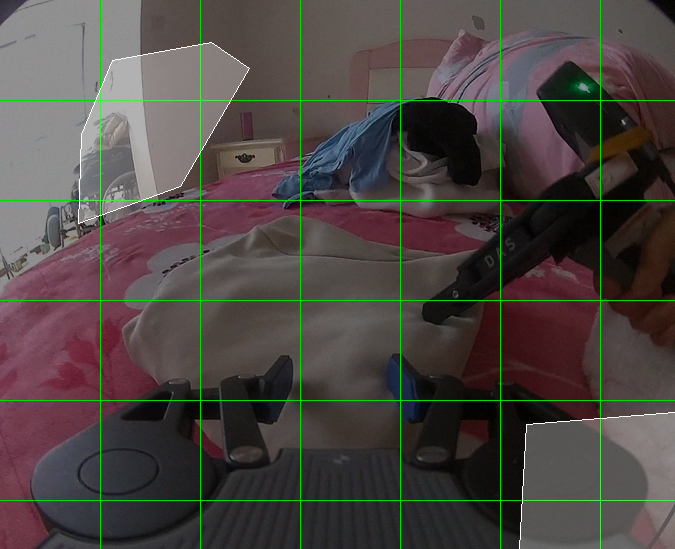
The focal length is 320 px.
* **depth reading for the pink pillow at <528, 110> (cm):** 48.3
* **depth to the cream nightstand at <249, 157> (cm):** 149.1
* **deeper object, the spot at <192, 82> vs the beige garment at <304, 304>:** spot at <192, 82>
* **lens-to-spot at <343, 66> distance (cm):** 139.3
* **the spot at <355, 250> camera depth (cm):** 30.2
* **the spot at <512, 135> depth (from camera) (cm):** 53.9
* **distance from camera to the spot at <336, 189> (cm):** 63.4
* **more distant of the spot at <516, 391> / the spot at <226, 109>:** spot at <226, 109>
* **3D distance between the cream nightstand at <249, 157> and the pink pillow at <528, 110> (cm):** 135.8
